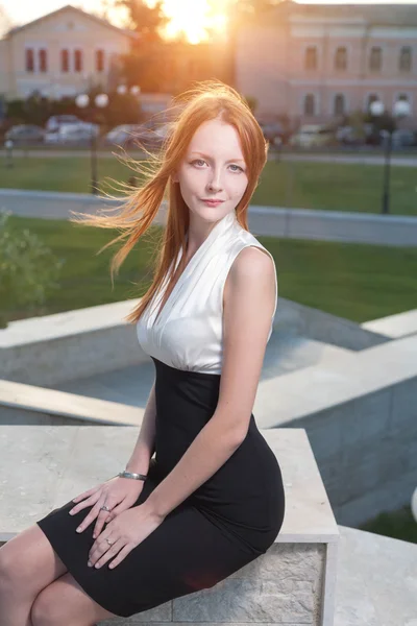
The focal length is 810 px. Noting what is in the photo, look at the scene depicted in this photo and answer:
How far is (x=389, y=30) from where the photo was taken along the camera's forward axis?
55.1 meters

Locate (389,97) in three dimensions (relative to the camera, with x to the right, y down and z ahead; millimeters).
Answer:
(12571, -14962, 56000)

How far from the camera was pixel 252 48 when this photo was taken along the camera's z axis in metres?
54.3

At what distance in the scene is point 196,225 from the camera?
2395mm

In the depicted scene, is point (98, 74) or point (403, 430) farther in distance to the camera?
point (98, 74)

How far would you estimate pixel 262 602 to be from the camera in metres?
2.42

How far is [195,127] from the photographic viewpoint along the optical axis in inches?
88.0

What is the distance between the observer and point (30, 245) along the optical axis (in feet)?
27.8

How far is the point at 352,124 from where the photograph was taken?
1804 inches

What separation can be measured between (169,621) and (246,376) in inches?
34.0

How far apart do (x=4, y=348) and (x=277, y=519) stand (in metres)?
3.63

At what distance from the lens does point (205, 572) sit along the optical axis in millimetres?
2146

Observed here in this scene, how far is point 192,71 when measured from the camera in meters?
55.8

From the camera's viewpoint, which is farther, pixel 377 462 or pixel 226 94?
pixel 377 462

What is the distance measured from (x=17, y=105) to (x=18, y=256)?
139 feet

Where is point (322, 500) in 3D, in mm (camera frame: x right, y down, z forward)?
(358, 587, 2529)

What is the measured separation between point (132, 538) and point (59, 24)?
199 feet

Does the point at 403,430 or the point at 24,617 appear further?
the point at 403,430

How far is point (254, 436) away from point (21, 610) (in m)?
0.76

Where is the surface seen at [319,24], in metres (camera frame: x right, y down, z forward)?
(7.51, -19.50, 54.50)

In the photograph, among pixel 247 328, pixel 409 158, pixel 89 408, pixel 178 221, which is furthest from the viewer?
pixel 409 158

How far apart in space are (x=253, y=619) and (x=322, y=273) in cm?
844

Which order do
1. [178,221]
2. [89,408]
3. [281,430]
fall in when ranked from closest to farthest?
[178,221] < [281,430] < [89,408]
